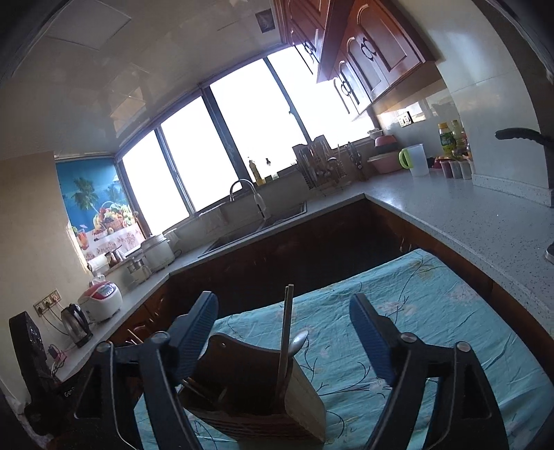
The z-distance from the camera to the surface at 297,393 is 6.5 inches.
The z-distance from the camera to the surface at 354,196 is 41.5 inches.
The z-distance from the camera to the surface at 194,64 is 41.3 inches.
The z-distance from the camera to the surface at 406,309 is 12.4 inches.
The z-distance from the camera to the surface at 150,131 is 59.7 inches.
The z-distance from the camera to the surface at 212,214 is 64.9 inches.
